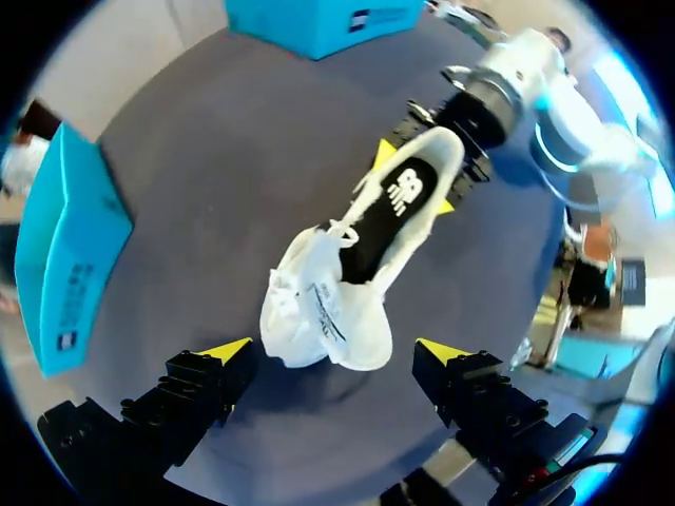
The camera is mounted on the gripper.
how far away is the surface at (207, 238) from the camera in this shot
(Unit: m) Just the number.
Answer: 0.249
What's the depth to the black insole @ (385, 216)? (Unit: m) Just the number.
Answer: 0.234
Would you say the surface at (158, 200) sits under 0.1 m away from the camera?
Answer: No
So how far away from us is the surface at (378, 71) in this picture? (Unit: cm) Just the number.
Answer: 29.5
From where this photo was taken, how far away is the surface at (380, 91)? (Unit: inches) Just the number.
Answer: 11.5
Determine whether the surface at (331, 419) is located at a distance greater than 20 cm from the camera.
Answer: Yes
